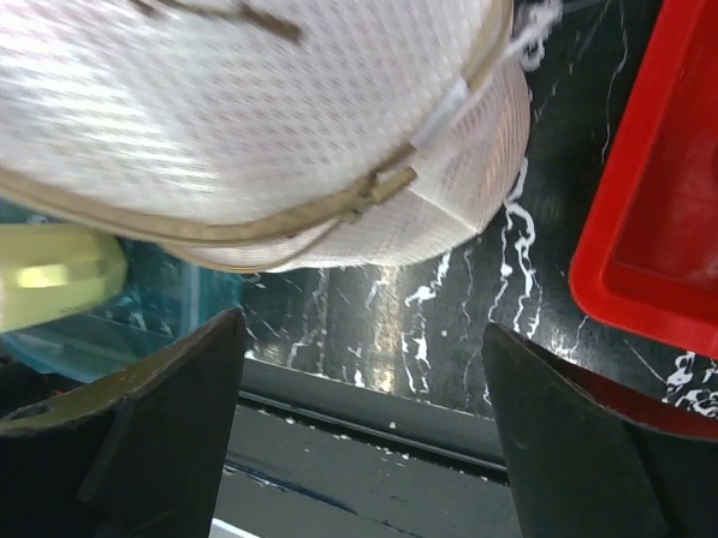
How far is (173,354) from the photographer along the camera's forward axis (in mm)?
108

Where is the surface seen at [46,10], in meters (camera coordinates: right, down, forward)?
(-0.057, -0.047, 0.086)

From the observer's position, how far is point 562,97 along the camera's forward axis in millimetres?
268

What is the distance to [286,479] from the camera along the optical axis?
38.9cm

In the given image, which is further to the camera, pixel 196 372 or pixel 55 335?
pixel 55 335

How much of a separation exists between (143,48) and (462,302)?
0.824ft

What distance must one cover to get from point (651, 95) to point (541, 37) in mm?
106

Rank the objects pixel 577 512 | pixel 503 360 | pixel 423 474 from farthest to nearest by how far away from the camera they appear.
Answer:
pixel 423 474 → pixel 503 360 → pixel 577 512

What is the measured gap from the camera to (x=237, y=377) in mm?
141

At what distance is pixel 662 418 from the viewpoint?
0.242ft

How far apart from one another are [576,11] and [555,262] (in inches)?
5.58

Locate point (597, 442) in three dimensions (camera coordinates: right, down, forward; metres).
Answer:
(0.039, 0.028, 0.075)

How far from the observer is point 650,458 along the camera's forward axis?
6.1cm

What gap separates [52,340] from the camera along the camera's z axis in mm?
481

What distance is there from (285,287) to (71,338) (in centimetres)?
28.0

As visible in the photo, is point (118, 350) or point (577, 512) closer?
point (577, 512)

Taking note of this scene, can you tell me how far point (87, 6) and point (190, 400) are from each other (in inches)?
3.18

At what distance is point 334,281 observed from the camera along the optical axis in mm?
348

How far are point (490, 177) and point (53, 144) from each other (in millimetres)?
188

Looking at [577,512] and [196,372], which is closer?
[577,512]

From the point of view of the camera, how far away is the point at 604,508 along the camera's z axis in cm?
7.2

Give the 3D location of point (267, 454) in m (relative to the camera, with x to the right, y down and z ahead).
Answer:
(-0.077, 0.157, 0.395)

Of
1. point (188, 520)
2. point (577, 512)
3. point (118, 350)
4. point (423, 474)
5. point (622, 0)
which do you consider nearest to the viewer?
point (577, 512)
